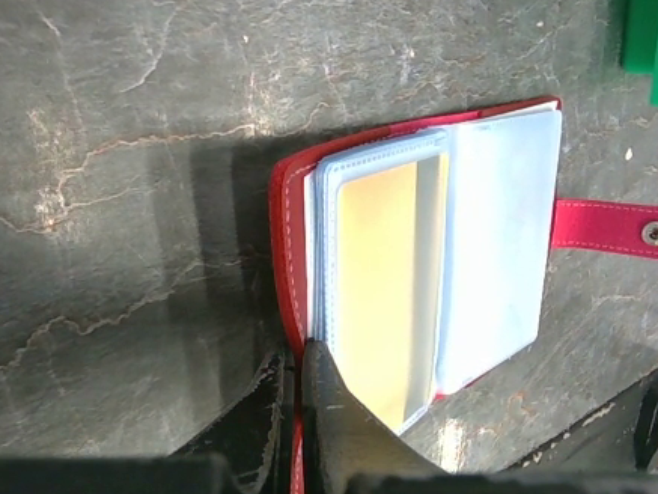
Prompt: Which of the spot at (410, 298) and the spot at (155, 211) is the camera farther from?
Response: the spot at (410, 298)

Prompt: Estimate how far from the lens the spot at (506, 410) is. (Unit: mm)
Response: 271 mm

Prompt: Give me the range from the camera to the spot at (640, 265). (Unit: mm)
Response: 346 mm

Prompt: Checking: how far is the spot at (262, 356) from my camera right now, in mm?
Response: 161 mm

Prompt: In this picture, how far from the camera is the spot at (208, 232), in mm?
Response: 141 mm

